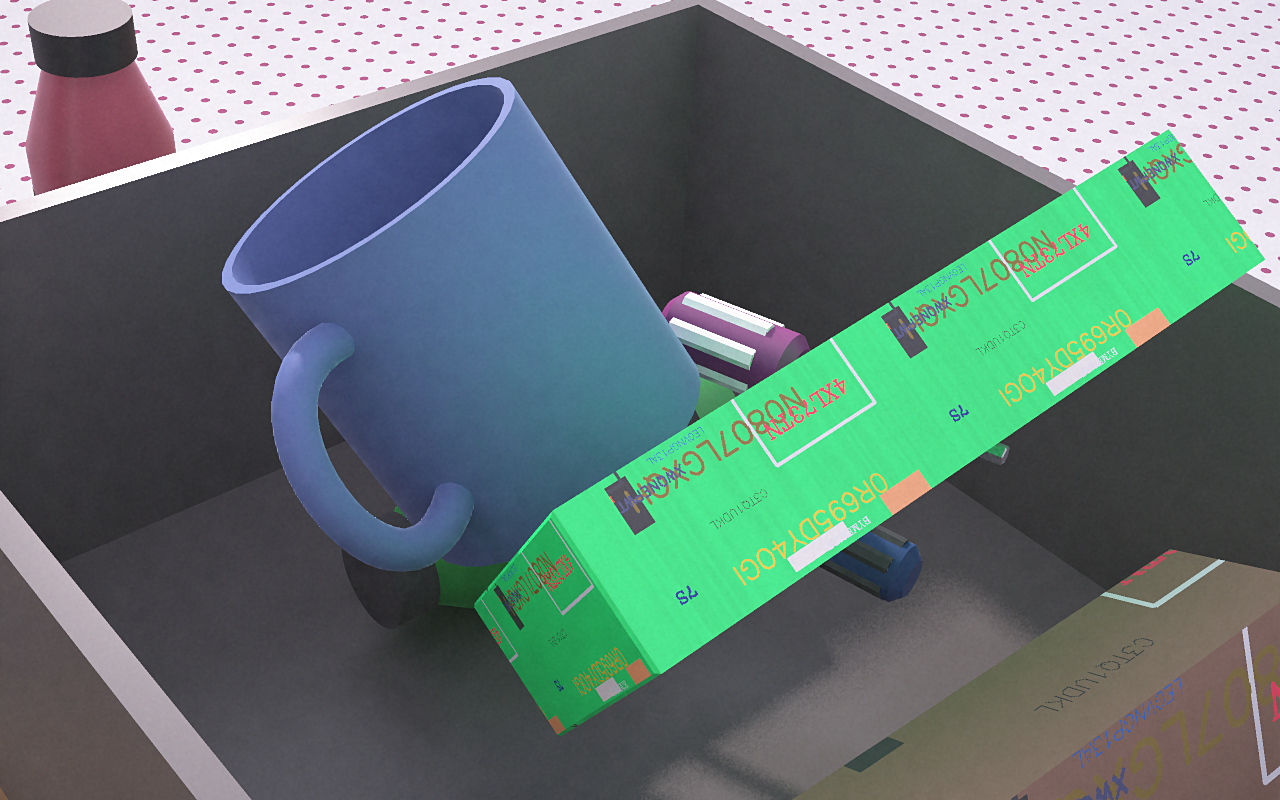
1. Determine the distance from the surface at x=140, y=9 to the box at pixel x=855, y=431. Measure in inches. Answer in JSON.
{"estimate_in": 104.9}
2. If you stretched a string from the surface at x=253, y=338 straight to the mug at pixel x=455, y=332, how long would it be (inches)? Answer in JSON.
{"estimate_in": 6.1}
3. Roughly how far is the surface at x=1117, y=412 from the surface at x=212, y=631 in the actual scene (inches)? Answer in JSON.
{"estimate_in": 10.5}
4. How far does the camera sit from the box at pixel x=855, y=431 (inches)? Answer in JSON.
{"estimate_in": 13.3}
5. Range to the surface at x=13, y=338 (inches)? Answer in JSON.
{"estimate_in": 18.4}
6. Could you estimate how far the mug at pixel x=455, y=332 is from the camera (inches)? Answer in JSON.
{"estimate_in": 15.3}
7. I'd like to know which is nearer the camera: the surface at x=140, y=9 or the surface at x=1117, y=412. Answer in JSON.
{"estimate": "surface at x=1117, y=412"}
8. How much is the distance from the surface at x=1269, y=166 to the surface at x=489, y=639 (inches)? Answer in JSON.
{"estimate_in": 89.4}
